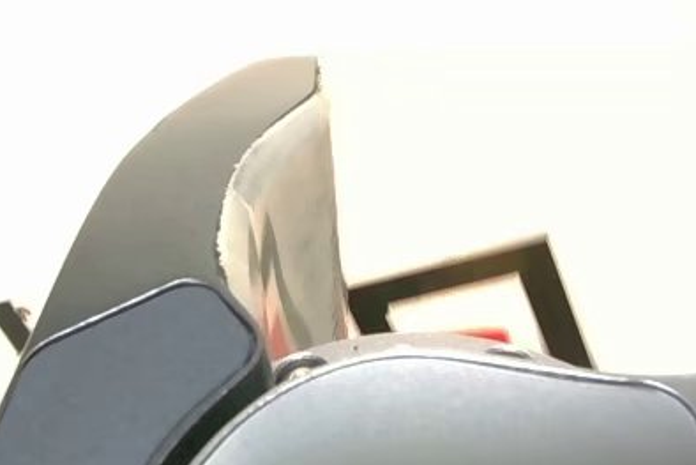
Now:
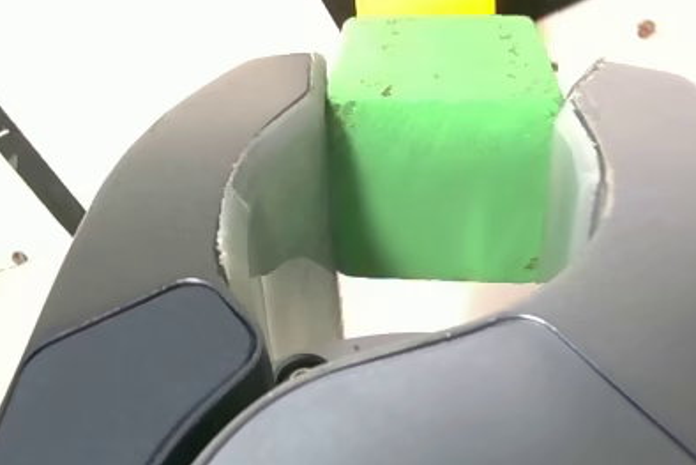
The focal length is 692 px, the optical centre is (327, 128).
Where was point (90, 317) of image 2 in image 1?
on the gripper
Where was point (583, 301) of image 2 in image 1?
on the gripper
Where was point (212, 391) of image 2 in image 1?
on the gripper
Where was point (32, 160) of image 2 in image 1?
hidden
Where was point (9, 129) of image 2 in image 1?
hidden
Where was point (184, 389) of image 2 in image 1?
on the gripper
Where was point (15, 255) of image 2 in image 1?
out of view
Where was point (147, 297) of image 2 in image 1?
on the gripper
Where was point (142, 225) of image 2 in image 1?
on the gripper
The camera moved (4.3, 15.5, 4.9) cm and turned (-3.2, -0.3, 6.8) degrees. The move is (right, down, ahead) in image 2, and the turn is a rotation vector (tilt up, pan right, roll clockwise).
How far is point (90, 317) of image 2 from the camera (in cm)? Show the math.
Same point in image 1: it moves with the camera, so can't triangulate
Depth by eye ≈ 7.1 cm
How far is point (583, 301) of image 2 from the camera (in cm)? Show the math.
Same point in image 1: it moves with the camera, so can't triangulate
Depth by eye ≈ 6.2 cm
